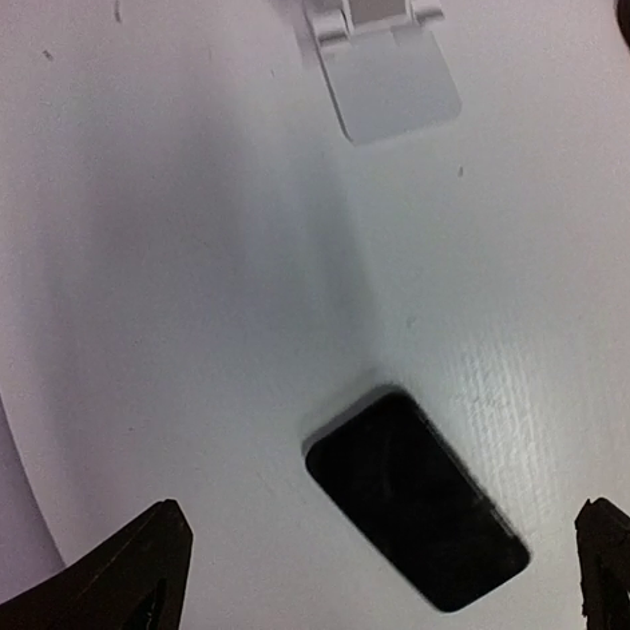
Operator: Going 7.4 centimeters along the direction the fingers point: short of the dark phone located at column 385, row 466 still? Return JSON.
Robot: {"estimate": true}
